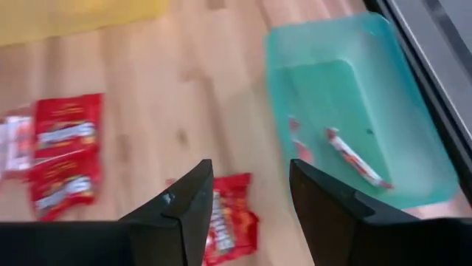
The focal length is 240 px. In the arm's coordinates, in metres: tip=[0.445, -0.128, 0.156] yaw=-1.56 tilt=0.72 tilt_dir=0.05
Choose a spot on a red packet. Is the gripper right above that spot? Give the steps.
Red packet: at (229, 219)
Going straight down, the gripper lands at: (250, 201)
Error right in the picture: about -0.021 m
Error up in the picture: about -0.017 m
Picture right, in the arm's axes = (cos(yaw), sin(yaw)) = (cos(-1.56), sin(-1.56)) = (0.011, -1.000)
Picture up, in the arm's axes = (-sin(yaw), cos(yaw)) = (1.000, 0.011)
Move = error right * picture right + error up * picture up = -0.021 * (0.011, -1.000) + (-0.017) * (1.000, 0.011) = (-0.017, 0.021) m
Target = tip + move = (0.445, -0.128) + (-0.017, 0.021) = (0.428, -0.107) m
Distance to move = sqrt((-0.017)^2 + 0.021^2) = 0.027 m
Lined up (within 0.02 m)? 0.027 >= 0.02, so no
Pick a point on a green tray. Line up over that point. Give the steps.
Green tray: at (354, 111)
Going straight down, the gripper lands at: (250, 201)
Error right in the picture: about 0.123 m
Error up in the picture: about 0.102 m
Picture right, in the arm's axes = (cos(yaw), sin(yaw)) = (cos(-1.56), sin(-1.56)) = (0.011, -1.000)
Picture up, in the arm's axes = (-sin(yaw), cos(yaw)) = (1.000, 0.011)
Move = error right * picture right + error up * picture up = 0.123 * (0.011, -1.000) + 0.102 * (1.000, 0.011) = (0.103, -0.122) m
Target = tip + move = (0.445, -0.128) + (0.103, -0.122) = (0.548, -0.250) m
Distance to move = sqrt(0.103^2 + (-0.122)^2) = 0.160 m
Already lined up (within 0.02 m)? 0.160 >= 0.02, so no
